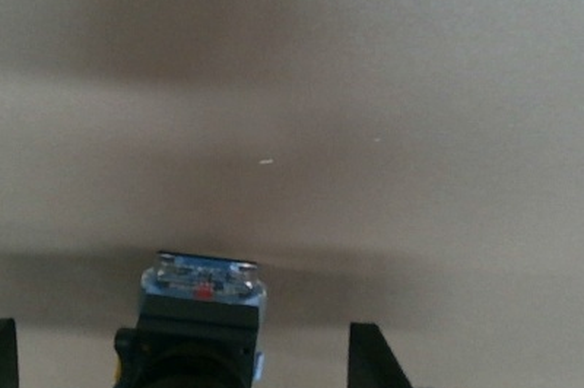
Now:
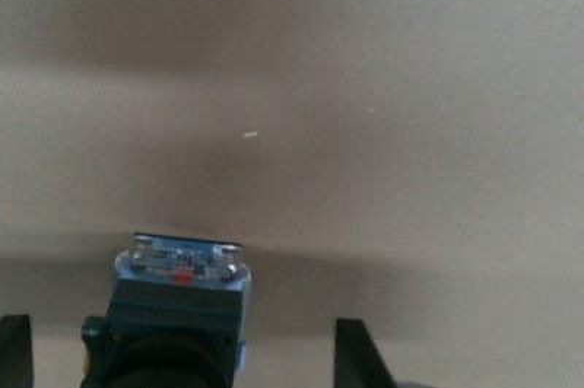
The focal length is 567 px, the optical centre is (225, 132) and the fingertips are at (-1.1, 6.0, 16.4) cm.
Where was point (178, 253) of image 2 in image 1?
[199, 270]
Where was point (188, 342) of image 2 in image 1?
[210, 351]
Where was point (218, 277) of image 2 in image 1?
[236, 293]
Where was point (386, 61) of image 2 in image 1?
[389, 80]
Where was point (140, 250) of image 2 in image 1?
[164, 267]
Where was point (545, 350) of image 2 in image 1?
[546, 347]
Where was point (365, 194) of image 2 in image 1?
[372, 206]
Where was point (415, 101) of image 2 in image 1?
[417, 116]
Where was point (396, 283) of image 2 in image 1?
[402, 286]
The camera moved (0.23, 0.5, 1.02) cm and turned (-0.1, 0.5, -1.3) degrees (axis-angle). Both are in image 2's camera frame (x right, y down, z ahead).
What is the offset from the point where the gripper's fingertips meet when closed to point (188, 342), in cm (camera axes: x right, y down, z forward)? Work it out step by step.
Match in image 1: (210, 351)
Lens distortion: small
Corrected for the turn = (210, 351) rotated by (0.1, -0.5, 1.3) degrees = (200, 349)
Disparity in x = 200 − 188 = 12 px
Pixels from centre = 200 − 225 = -25 px
Depth = (focal length × move right − pixels from centre × move ahead) ÷ disparity = (567 × 0.23 − (-25) × 1.02) ÷ 12 = (130.41 − (-25.5)) ÷ 12 = 155.91 ÷ 12 = 13.0 cm
Right of the camera = (x − centre x) × depth ÷ focal length = (188 − 225) × 13.0 ÷ 567 = -0.8 cm
Down from the camera = (y − centre y) × depth ÷ focal length = (342 − 132) × 13.0 ÷ 567 = 4.8 cm
Offset = (right, down, depth) − fingertips = (-0.8, 4.8, 13.0) − (-1.1, 6.0, 16.4) = (0.3, -1.2, -3.4) cm
Between the fingers? maybe
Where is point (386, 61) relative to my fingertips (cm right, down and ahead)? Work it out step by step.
Match in image 1: (389, 80)
Lens distortion: small
Corrected for the turn = (389, 80) rotated by (0.1, -0.5, 1.3) degrees = (385, 83)
Disparity in y = 83 − 61 = 22 px
Pixels from centre = 83 − 132 = -49 px
Depth = (focal length × move down − pixels from centre × move ahead) ÷ disparity = (567 × 0.5 − (-49) × 1.02) ÷ 22 = (283.5 − (-49.98)) ÷ 22 = 333.48 ÷ 22 = 15.2 cm
Right of the camera = (x − centre x) × depth ÷ focal length = (386 − 225) × 15.2 ÷ 567 = 4.3 cm
Down from the camera = (y − centre y) × depth ÷ focal length = (61 − 132) × 15.2 ÷ 567 = -1.9 cm
Offset = (right, down, depth) − fingertips = (4.3, -1.9, 15.2) − (-1.1, 6.0, 16.4) = (5.4, -7.9, -1.2) cm
Between the fingers? no
